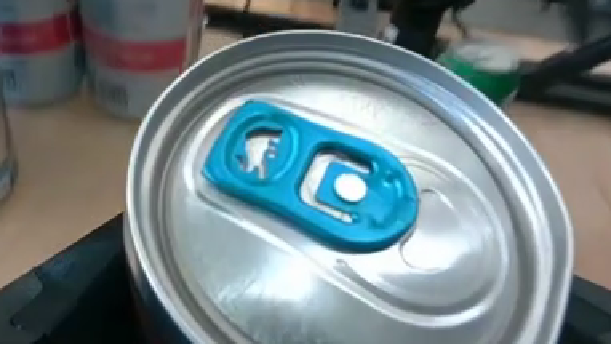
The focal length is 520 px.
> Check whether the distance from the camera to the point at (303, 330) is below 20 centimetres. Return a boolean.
true
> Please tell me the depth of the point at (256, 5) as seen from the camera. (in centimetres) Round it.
Approximately 68 centimetres.
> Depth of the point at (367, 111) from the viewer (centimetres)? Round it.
Depth: 9 centimetres.
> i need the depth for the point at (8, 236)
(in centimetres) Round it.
It's 19 centimetres away.
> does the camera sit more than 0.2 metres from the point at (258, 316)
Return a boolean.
false
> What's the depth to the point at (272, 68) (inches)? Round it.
Estimated at 3 inches.
